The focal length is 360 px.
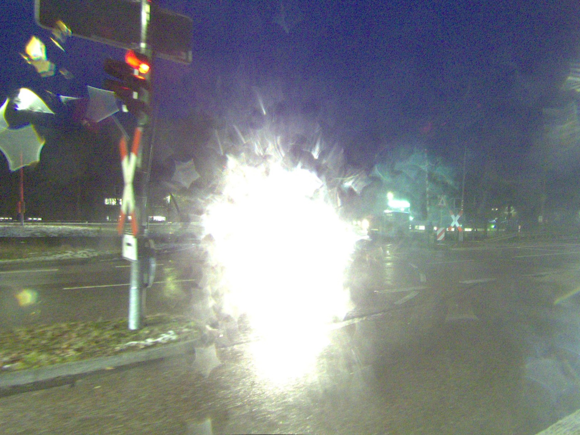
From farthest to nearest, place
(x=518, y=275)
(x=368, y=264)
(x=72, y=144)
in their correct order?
(x=72, y=144)
(x=368, y=264)
(x=518, y=275)

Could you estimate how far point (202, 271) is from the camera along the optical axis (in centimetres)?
986

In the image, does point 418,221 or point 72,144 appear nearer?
point 418,221

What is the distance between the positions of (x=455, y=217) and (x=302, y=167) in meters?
43.9

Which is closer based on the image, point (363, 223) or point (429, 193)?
point (429, 193)

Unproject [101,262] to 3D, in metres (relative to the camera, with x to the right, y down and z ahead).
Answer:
(-2.26, 0.51, 4.15)

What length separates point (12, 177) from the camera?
43.9 m

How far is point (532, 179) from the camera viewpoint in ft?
126

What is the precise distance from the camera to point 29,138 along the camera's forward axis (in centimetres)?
4610

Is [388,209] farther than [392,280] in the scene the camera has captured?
Yes

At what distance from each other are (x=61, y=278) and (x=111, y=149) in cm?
561

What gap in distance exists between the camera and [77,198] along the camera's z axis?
43.6 meters

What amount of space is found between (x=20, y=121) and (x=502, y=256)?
53.4 metres

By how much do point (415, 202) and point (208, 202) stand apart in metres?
39.8

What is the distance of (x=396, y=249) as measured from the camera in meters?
17.8

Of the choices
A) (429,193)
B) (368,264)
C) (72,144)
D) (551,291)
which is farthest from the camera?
(72,144)

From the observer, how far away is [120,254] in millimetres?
4280

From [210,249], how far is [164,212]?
122 ft

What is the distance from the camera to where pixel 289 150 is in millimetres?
65500

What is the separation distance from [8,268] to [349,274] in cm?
947

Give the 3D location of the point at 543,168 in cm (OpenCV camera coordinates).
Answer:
(2569, -480, 3784)

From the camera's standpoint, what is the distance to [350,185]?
234ft

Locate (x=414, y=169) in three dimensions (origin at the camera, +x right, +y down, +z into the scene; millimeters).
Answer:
(7857, -2927, 23094)
